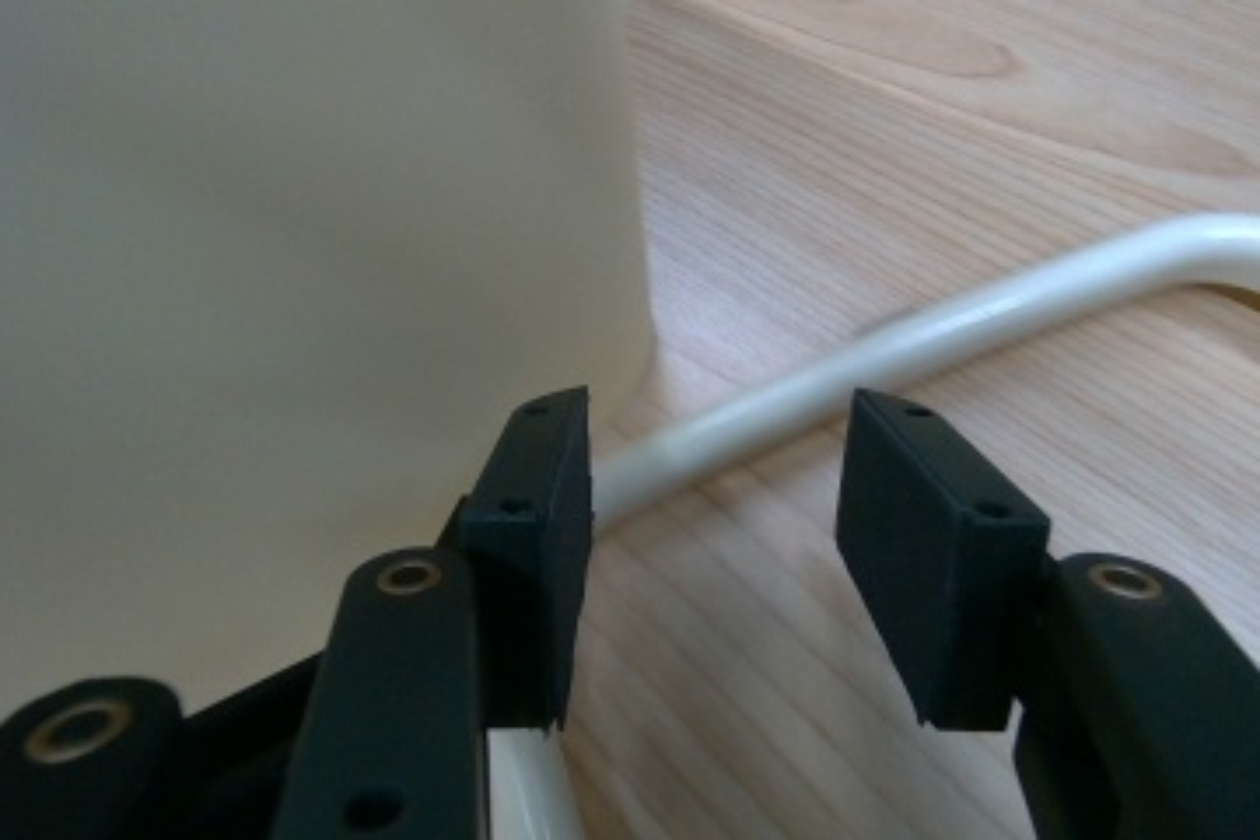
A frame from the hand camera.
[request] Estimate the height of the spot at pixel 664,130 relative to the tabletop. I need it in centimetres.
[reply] 0.0 cm.
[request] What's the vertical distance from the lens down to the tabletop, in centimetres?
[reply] 12.8 cm.
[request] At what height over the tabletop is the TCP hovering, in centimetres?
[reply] 2.2 cm.
